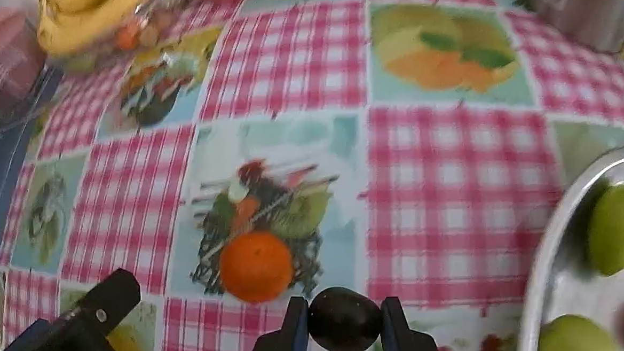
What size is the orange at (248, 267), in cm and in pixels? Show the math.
True span: about 3.6 cm
Endpoints: (219, 272), (291, 261)
Apparent span = sqrt((291 - 219)^2 + (272 - 261)^2) = 73 px
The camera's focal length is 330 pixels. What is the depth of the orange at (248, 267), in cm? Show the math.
Depth = focal length * true span / apparent span = 330 * 3.6 / 73 = 16.3 cm
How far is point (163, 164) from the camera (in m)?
0.211
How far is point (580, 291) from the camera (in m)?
0.147
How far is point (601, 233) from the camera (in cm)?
13.5
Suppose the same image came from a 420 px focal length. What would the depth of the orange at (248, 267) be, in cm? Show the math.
Depth = focal length * true span / apparent span = 420 * 3.6 / 73 = 20.7 cm
